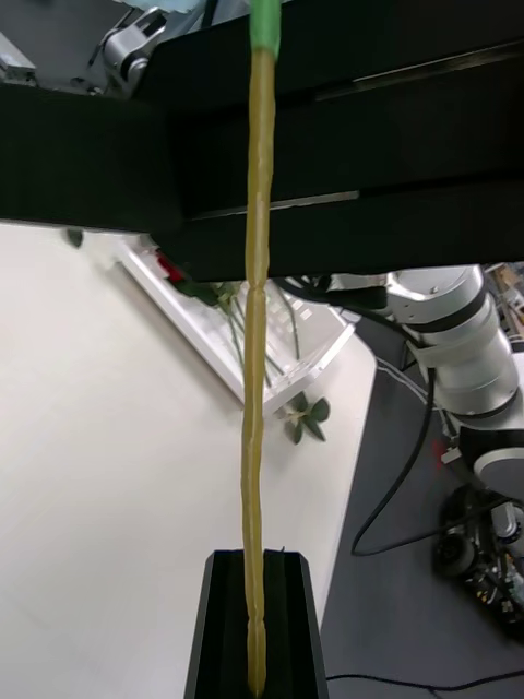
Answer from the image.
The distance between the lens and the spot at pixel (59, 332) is 523 millimetres.
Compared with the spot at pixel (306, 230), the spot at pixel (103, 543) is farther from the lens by 300 millimetres.
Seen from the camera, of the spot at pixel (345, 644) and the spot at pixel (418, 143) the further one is the spot at pixel (345, 644).
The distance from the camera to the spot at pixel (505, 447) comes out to 341 millimetres.
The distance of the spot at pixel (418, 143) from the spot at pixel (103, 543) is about 436 millimetres.
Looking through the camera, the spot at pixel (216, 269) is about 128 millimetres away.
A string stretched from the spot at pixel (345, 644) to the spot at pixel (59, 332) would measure 1486 millimetres.
